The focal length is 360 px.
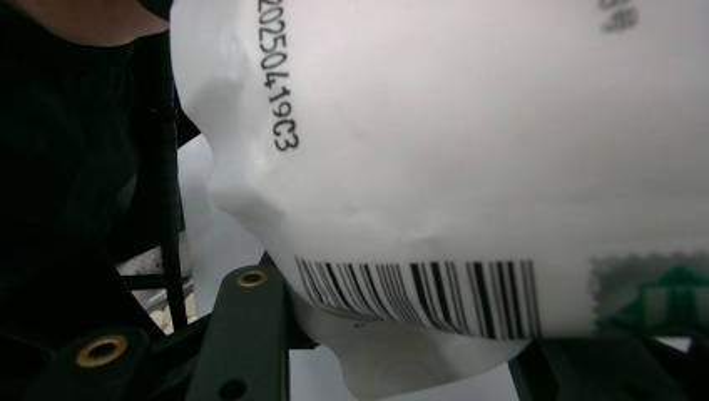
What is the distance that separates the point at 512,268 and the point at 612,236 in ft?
0.043

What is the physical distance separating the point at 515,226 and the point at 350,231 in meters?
0.025

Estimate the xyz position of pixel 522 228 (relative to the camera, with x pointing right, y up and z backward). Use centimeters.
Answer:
(2.3, -0.4, -5.0)

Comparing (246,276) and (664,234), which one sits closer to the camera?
(664,234)

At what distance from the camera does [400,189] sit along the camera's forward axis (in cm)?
5.5

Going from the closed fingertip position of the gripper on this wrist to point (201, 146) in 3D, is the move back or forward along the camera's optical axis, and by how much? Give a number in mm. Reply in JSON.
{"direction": "forward", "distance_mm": 237}

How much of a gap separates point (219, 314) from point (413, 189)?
48mm

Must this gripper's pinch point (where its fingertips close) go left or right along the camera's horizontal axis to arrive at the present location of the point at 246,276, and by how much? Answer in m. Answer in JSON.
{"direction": "left", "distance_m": 0.035}

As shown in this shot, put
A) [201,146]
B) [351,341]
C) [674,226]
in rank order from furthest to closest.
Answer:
[201,146] > [351,341] > [674,226]

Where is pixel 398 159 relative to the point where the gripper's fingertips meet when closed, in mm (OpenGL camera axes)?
(-2, 13, 58)

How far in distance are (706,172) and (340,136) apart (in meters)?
0.047

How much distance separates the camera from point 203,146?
1.138ft

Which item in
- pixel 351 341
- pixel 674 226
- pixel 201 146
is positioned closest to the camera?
pixel 674 226

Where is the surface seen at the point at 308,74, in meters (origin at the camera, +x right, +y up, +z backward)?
(-0.007, 0.020, -0.057)

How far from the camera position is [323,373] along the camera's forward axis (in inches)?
6.33

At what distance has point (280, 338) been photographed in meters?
0.068

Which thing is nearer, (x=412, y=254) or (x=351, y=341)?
(x=412, y=254)

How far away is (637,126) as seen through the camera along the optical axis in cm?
4.4

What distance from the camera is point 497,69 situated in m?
0.048

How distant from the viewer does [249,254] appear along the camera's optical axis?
0.754 ft

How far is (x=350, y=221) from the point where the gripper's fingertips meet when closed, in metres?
0.054

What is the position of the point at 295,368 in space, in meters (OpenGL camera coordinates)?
(-0.028, -0.079, -0.170)

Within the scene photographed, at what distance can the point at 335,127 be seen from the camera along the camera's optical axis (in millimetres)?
57

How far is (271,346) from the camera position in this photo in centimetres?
6.6

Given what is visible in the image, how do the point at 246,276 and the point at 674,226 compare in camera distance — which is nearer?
the point at 674,226

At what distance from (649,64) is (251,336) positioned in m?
0.073

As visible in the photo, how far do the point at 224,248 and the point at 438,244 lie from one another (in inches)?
8.49
